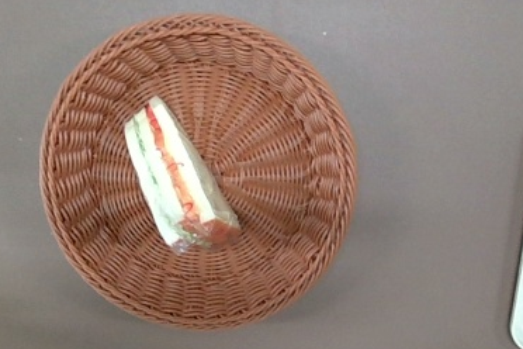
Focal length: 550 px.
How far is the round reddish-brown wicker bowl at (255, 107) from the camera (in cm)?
50.5
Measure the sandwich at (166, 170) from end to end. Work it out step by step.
Real size ≈ 14.3 cm
Edges: (135, 115), (211, 248)
Size in pixels = sqrt((211 - 135)^2 + (248 - 115)^2) = 153 px
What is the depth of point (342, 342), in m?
0.61
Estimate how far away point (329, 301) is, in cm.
59.5
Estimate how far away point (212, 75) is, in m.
0.52
